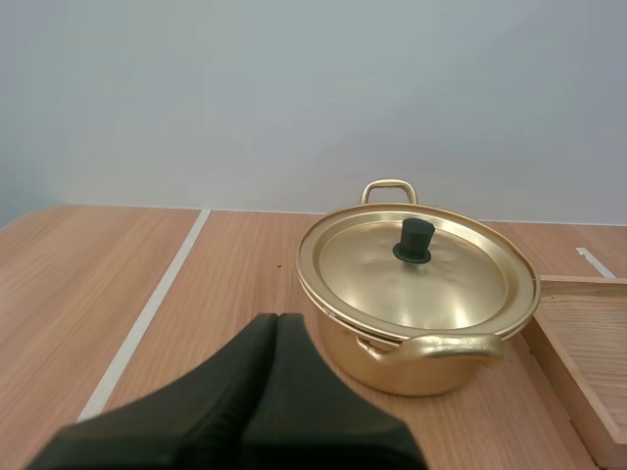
| greater camera distance (the lid at pixel 431,279, the spot at pixel 8,278) | the spot at pixel 8,278 |
| d_depth(the spot at pixel 542,105, the spot at pixel 121,357) | 13.1 centimetres |
| 3D distance between the lid at pixel 431,279 and the spot at pixel 497,328 | 5.1 centimetres |
| the spot at pixel 542,105 / the spot at pixel 154,209 distance | 46.8 centimetres |
